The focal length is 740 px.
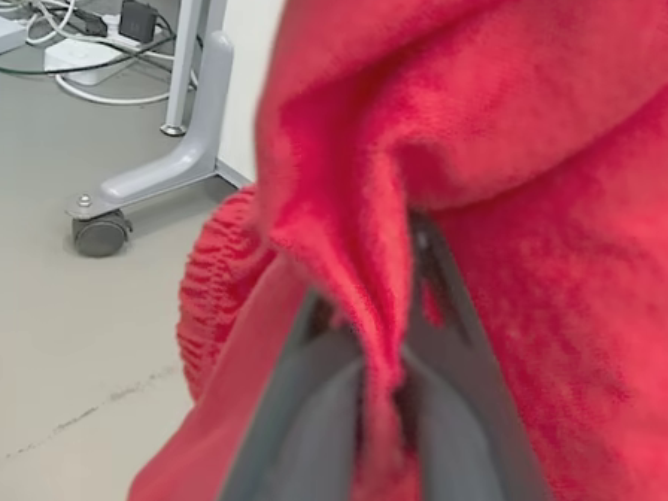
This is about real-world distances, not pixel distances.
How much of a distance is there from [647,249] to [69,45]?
4.298 ft

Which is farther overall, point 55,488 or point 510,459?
point 55,488

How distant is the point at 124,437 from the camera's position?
70.2cm

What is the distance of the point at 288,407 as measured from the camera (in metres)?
0.073

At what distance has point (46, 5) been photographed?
52.88 inches

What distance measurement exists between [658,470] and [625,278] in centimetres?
2.3

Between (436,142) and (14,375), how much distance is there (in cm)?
73.9

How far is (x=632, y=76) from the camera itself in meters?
0.073

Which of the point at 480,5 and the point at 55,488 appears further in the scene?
the point at 55,488

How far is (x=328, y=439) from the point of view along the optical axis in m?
0.070

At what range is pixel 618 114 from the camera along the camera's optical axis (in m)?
0.076

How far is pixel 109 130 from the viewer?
1.115 meters

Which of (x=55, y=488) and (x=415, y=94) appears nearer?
(x=415, y=94)

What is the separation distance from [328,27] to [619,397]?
5.4 cm

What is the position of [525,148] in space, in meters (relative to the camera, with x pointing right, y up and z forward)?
(0.021, 0.011, 0.077)

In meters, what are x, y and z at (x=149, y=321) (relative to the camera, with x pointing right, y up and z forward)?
(-0.201, -0.076, 0.825)

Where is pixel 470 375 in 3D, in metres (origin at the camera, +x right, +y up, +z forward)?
(0.013, -0.012, 0.072)

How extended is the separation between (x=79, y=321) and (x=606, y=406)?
777 millimetres

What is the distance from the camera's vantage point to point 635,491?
0.281ft

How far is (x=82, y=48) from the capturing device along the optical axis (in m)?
1.247

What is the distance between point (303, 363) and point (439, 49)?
0.116ft
